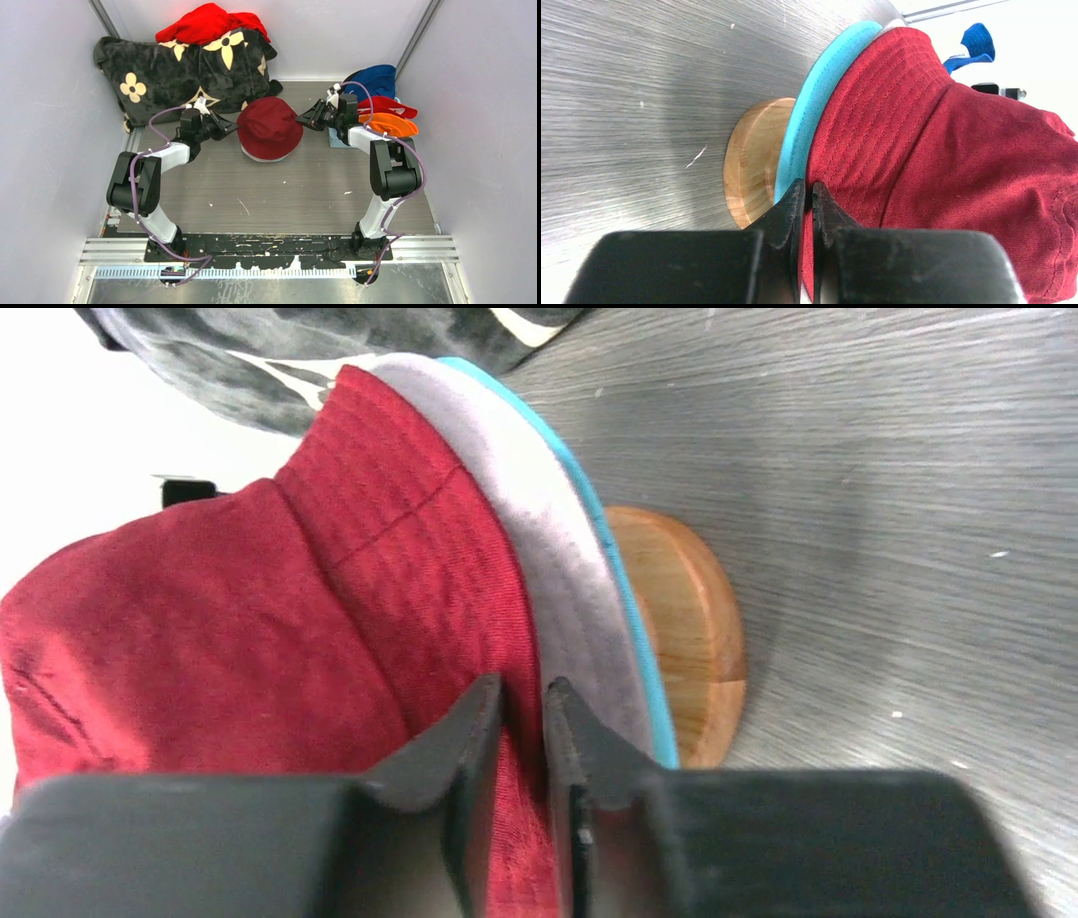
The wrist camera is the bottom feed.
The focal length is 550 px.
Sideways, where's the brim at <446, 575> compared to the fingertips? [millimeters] Left: 19 mm.
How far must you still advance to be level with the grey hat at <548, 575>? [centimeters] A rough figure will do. Around 2 cm.
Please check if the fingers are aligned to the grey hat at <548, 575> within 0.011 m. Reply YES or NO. NO.
